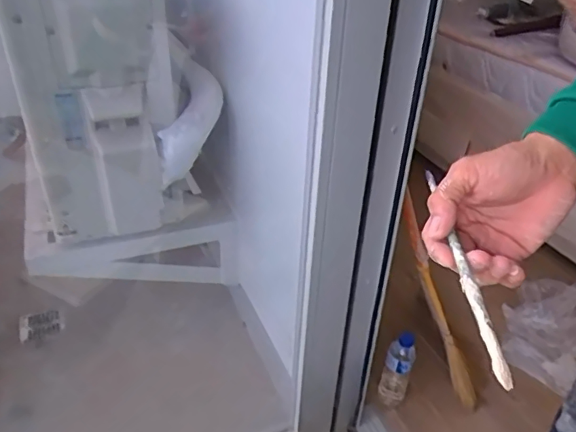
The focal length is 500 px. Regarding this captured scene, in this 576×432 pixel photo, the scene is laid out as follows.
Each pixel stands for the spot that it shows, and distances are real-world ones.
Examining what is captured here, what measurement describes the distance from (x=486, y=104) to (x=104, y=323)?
152.1 centimetres

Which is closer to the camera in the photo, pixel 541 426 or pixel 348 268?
pixel 348 268

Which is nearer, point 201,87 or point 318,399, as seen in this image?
point 318,399

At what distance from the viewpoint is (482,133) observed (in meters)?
1.877

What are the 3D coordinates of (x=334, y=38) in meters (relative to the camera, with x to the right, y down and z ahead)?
(0.055, -0.213, 0.597)

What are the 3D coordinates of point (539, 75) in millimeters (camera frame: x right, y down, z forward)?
(841, -470, 1669)

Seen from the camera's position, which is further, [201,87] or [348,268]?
[201,87]

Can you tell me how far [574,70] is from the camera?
1.588m

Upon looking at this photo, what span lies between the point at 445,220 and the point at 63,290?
1009 millimetres

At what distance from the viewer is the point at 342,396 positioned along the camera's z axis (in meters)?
1.037

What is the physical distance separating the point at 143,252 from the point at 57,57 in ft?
1.540

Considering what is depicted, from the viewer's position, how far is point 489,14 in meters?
1.994

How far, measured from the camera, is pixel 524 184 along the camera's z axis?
36.7cm

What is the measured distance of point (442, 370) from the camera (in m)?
1.224

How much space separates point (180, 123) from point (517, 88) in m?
1.219

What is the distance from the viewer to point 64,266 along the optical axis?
44.10 inches

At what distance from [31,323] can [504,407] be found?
1.267 m

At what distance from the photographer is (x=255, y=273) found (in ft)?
4.660

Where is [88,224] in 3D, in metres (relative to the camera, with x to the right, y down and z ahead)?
(-0.451, 0.019, 1.128)

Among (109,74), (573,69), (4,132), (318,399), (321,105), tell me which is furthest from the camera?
(573,69)

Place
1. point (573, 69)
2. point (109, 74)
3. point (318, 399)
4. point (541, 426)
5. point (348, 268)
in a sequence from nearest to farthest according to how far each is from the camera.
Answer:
point (348, 268)
point (318, 399)
point (109, 74)
point (541, 426)
point (573, 69)

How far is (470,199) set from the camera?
1.255 feet

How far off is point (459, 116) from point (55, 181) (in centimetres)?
142.1
